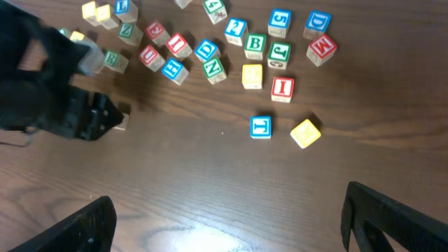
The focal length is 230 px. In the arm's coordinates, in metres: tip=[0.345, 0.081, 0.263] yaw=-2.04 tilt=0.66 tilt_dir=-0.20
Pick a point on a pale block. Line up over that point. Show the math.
Pale block: at (253, 70)
Spot straight below the gripper: (258, 182)
Gap right in the picture ≈ -0.001 m
Gap up in the picture ≈ 0.171 m
Picture right, in the arm's axes = (cos(yaw), sin(yaw)) = (cos(-2.04), sin(-2.04)) = (-0.452, -0.892)
Picture up, in the arm's axes = (-sin(yaw), cos(yaw)) = (0.892, -0.452)
Move = gap right * picture right + gap up * picture up = -0.001 * (-0.452, -0.892) + 0.171 * (0.892, -0.452) = (0.153, -0.076) m
Target = tip + move = (0.345, 0.081) + (0.153, -0.076) = (0.498, 0.005) m
Length of the move = sqrt(0.153^2 + (-0.076)^2) = 0.171 m
Lined up already (within 0.02 m)? 0.171 >= 0.02, so no
